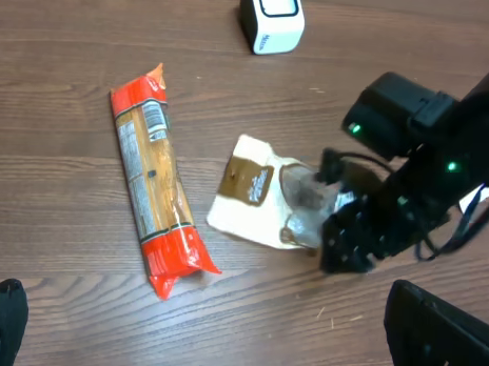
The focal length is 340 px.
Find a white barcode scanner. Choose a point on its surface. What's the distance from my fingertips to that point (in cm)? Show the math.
Where the fingertips would meet: at (197, 298), depth ≈ 9.5 cm
White barcode scanner: at (270, 9), depth ≈ 56.5 cm
Forward = object depth - fingertip depth = 56.5 - 9.5 = 47.0 cm
Right of the fingertips ≈ 11.7 cm
Down from the fingertips ≈ -31.2 cm
Straight-line distance = √(forward² + right² + down²) = √(47.0² + 11.7² + (-31.2)²) = 57.6 cm
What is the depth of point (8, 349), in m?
0.087
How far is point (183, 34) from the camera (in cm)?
59.8
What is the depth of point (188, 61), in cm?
57.5
